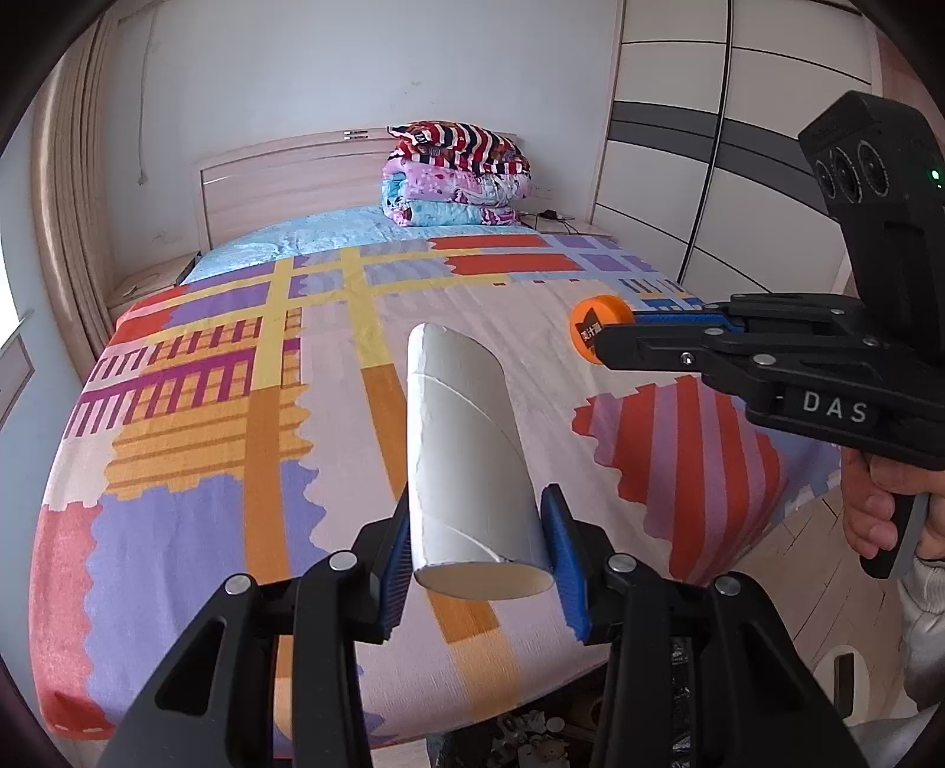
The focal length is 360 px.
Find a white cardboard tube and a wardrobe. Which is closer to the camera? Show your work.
White cardboard tube: at (467, 438), depth ≈ 10.3 cm
Wardrobe: at (709, 148), depth ≈ 124.4 cm
Depths: 10.3 < 124.4
Closer to the camera: white cardboard tube
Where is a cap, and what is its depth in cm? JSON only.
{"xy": [597, 325], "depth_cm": 14.1}
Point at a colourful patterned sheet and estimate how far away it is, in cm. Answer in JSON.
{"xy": [248, 414], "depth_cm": 21.4}
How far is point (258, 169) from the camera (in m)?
1.26
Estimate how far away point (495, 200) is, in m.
1.50
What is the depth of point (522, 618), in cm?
14.5
